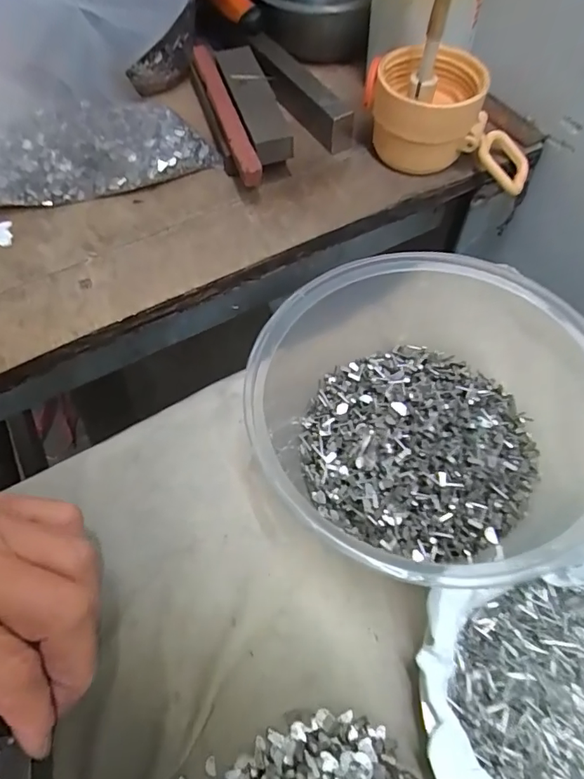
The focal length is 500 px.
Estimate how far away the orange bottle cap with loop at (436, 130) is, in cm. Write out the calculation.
Endpoints: (373, 148), (520, 148)
True size ≈ 8.9 cm
Size in pixels = 520 - 373 = 147 px
Distance from the camera = focal length · true size / size in pixels = 500 · 8.9 / 147 = 30.3 cm
